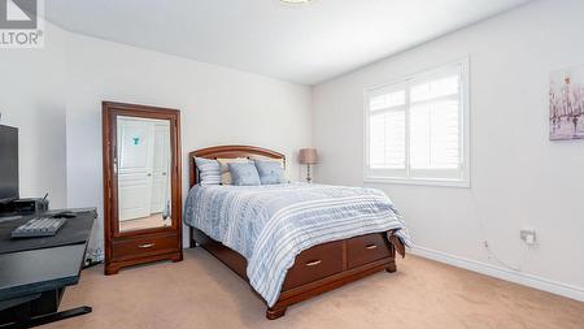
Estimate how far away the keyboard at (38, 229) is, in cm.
122.2
